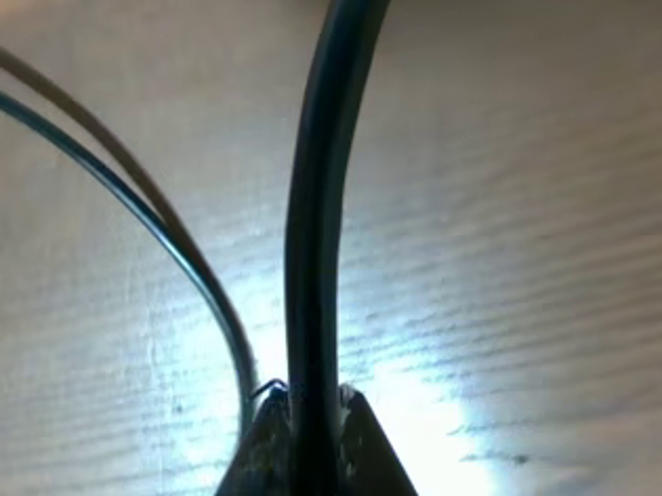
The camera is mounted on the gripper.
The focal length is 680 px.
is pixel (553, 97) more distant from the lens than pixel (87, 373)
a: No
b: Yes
a
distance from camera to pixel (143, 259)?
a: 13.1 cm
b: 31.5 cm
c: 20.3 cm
c
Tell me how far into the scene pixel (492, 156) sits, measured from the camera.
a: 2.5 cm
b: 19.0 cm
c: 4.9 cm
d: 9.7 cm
b
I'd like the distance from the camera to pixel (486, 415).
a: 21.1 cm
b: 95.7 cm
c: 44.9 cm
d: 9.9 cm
a
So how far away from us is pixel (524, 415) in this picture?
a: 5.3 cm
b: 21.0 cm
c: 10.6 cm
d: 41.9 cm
b
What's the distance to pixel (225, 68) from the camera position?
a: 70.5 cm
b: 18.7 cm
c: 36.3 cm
b
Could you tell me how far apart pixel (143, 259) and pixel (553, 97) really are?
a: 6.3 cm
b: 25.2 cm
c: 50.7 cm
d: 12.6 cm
d
